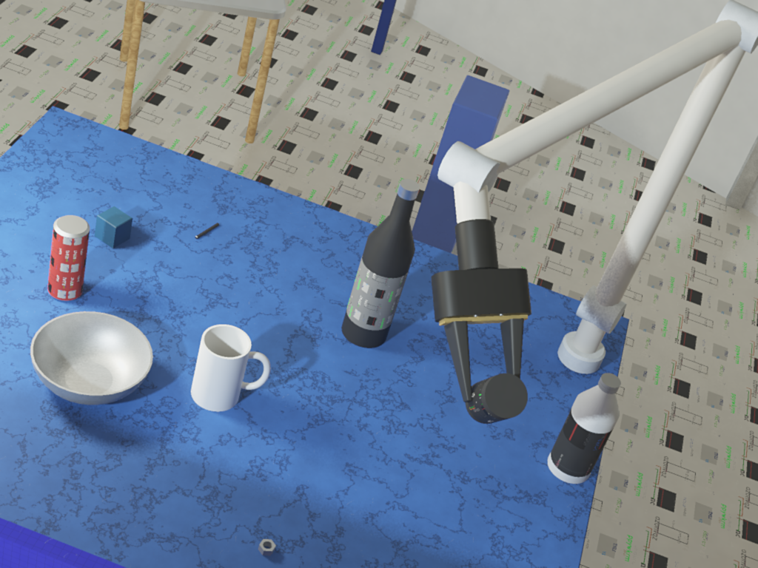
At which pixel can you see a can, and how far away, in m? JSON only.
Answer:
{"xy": [68, 257], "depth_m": 1.929}

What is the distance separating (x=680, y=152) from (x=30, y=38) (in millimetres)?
2731

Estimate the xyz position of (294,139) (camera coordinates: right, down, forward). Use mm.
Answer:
(-264, -450, 4010)

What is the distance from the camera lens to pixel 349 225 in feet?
7.577

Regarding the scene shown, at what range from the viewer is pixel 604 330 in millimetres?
2095

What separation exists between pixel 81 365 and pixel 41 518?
0.935 ft

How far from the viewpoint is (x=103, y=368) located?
6.214ft

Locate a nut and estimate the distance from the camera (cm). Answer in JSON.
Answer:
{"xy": [269, 544], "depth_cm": 172.1}

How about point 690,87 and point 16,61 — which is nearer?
point 16,61

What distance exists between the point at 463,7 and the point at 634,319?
1.507 m

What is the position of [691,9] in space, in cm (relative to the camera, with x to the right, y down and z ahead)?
(100.6, -88.3, 414.7)

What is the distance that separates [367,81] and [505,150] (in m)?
2.754

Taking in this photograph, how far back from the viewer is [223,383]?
185.2 centimetres

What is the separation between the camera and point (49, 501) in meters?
1.696

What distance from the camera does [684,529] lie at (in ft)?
10.256

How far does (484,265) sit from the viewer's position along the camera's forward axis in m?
1.638

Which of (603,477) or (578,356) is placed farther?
(603,477)

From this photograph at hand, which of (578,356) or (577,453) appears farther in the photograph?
(578,356)

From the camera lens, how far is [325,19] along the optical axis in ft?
15.229
